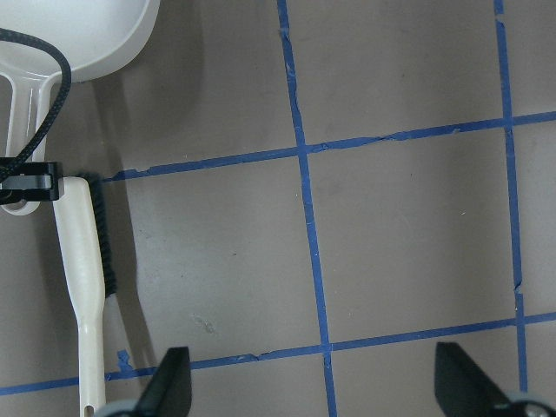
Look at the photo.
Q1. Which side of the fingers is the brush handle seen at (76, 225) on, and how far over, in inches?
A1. 8.8 in to the left.

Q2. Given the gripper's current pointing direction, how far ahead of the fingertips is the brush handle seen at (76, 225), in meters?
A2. 0.259 m.

